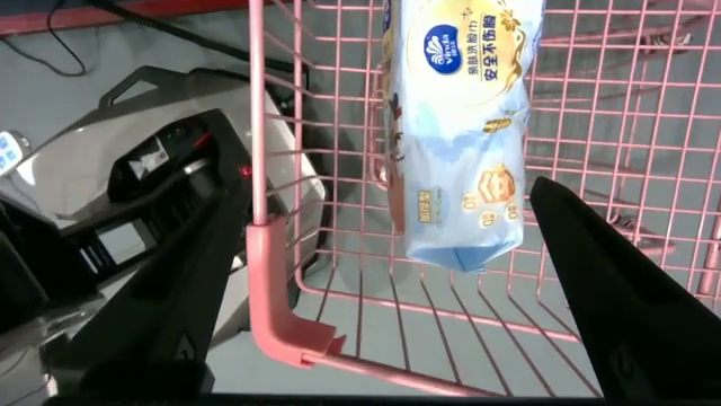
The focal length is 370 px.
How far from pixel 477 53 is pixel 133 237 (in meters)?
1.011

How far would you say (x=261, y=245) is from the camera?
0.702 feet

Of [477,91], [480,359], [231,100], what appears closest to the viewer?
[477,91]

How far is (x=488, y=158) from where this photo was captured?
0.672 ft

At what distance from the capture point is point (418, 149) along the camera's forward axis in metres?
0.212

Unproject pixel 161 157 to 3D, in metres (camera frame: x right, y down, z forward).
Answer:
(-0.431, -0.112, 0.814)

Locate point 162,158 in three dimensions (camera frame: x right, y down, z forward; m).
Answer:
(-0.428, -0.110, 0.814)

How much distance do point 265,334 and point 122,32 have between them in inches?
42.31

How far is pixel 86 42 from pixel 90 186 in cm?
45.1

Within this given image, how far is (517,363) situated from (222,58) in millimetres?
1085

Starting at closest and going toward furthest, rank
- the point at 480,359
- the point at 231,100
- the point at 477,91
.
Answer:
the point at 477,91, the point at 231,100, the point at 480,359

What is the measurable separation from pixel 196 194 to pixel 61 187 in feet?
1.093

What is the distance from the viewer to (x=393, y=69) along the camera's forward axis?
0.219m

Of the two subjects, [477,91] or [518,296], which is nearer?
[477,91]

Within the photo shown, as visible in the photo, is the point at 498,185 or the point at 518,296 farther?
the point at 518,296

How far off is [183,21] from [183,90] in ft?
0.959

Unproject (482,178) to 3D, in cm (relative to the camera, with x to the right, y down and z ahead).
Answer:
(7.0, -1.6, 20.5)

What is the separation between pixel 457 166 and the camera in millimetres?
206

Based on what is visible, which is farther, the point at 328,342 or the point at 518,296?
the point at 518,296

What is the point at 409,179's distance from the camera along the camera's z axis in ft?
0.705

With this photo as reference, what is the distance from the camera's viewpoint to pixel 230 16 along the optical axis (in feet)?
2.998

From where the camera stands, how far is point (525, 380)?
0.965m

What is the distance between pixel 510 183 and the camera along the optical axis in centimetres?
20.6
